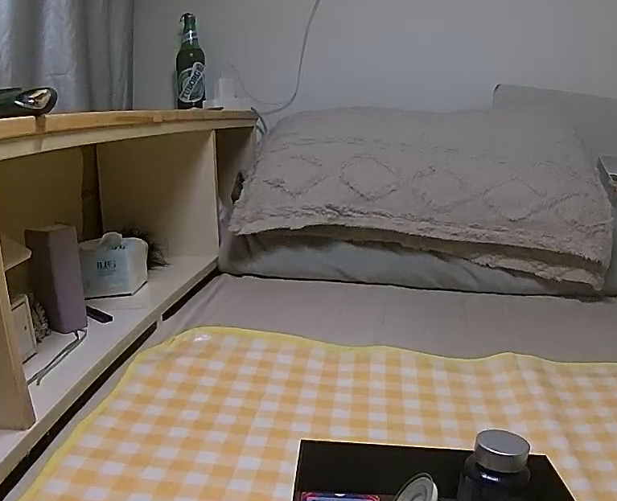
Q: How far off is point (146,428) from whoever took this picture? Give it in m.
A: I'd say 0.567 metres.
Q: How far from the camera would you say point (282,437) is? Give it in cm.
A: Its depth is about 56.6 centimetres.
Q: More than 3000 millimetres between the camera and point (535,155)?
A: No
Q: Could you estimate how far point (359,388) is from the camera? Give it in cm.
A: Around 69.3 centimetres.
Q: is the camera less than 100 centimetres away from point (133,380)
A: Yes
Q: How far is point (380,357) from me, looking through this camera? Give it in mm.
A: Roughly 770 millimetres from the viewpoint.
